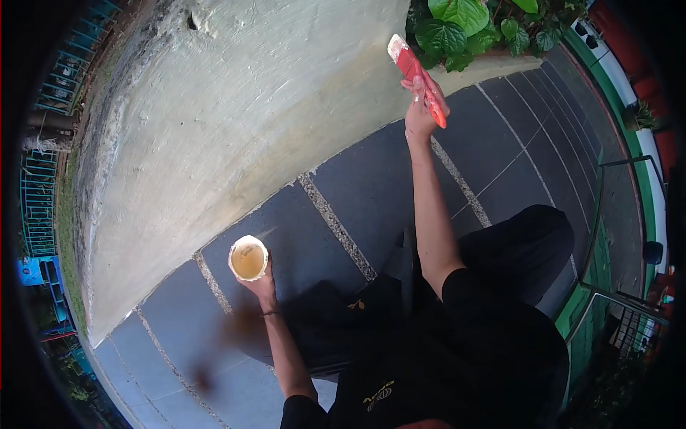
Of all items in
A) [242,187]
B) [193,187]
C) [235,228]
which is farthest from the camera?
[235,228]

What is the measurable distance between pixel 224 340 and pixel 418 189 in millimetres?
696

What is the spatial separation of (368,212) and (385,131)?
27.6cm

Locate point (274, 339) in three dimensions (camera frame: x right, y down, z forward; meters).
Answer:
(-0.168, 0.277, 0.410)

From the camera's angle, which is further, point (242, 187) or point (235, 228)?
point (235, 228)

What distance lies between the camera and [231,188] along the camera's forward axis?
43.6 centimetres

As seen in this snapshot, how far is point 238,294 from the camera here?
574mm

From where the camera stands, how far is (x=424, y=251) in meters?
0.39

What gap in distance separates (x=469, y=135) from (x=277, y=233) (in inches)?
29.52

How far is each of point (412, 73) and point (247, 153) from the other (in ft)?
1.08

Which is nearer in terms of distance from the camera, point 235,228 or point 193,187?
point 193,187

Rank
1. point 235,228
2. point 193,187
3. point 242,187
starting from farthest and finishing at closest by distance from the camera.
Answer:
point 235,228, point 242,187, point 193,187

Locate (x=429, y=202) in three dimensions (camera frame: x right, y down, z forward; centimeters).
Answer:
(14.1, -2.2, 37.2)

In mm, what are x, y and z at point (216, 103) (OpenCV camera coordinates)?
(-179, -149, 226)

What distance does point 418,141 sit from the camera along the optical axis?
351mm

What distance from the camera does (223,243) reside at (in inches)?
23.11

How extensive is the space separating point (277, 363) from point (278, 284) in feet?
0.81

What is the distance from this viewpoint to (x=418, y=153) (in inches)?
14.22

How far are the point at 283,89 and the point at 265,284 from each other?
378 millimetres

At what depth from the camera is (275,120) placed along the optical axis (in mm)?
350

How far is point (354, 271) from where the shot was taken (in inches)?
24.19

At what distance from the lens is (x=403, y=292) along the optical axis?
52.8cm

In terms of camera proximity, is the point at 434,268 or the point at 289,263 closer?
the point at 434,268
